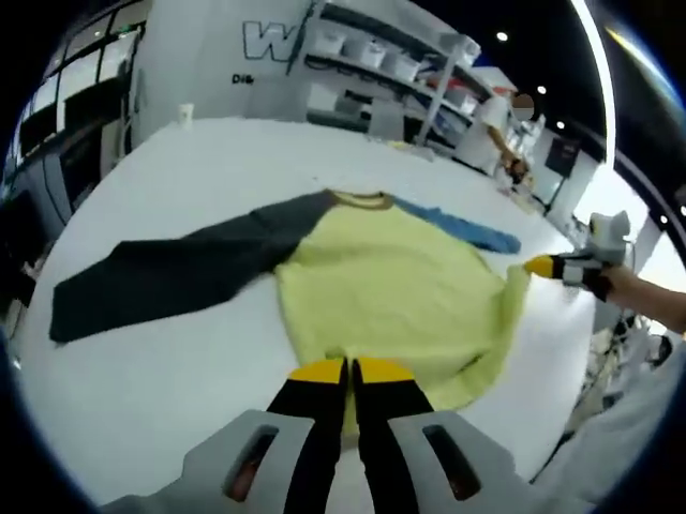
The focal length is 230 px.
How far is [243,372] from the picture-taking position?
0.150 meters

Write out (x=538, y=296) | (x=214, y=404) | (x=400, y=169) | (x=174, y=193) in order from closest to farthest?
(x=214, y=404), (x=174, y=193), (x=538, y=296), (x=400, y=169)

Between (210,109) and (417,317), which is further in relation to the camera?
(210,109)

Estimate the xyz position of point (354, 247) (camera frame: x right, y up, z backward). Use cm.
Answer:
(0.7, 1.2, -28.9)

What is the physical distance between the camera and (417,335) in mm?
220

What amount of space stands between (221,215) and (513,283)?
0.430 metres

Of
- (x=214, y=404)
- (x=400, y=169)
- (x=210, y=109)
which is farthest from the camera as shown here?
(x=210, y=109)

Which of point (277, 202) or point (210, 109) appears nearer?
point (277, 202)

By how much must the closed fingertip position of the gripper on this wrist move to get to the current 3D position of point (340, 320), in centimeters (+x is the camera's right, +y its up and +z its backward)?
(-0.5, -0.9, -8.4)

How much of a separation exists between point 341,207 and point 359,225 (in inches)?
1.93

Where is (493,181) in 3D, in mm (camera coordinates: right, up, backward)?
(1078, 565, -1379)

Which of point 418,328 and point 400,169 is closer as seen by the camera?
point 418,328

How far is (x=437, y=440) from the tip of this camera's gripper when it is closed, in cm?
8.1

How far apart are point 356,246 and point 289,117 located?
157.5 cm

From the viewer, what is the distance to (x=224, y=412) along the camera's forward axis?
0.120 m

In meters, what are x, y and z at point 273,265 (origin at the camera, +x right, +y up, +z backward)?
(-0.078, -0.008, -0.230)

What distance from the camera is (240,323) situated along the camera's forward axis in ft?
0.588

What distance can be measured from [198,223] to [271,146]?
1.192 ft

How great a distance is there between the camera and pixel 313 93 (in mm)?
1752

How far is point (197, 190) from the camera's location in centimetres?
30.0

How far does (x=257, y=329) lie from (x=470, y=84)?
3585 millimetres

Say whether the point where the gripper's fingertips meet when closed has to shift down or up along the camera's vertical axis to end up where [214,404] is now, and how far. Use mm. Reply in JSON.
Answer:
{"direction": "down", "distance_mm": 58}

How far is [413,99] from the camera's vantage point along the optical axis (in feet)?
8.026

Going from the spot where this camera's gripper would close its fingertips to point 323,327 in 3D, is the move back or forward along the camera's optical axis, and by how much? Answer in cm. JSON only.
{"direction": "forward", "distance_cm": 7.4}

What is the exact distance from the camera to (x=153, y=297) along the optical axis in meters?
0.157

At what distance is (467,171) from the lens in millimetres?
1172

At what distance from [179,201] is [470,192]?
2.969 feet
